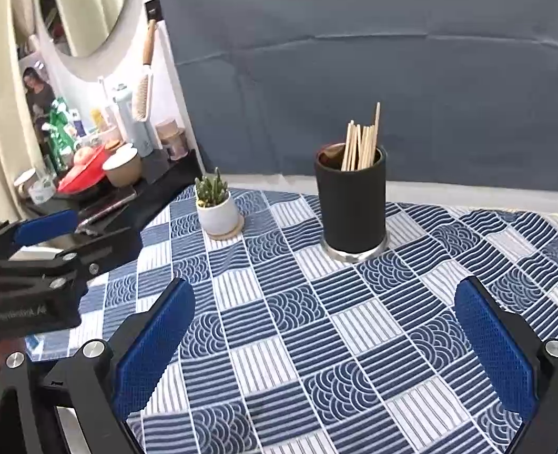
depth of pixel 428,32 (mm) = 439
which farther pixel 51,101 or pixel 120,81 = pixel 51,101
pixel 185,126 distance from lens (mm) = 818
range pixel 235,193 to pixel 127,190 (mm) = 268
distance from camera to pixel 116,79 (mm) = 809
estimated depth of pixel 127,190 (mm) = 714
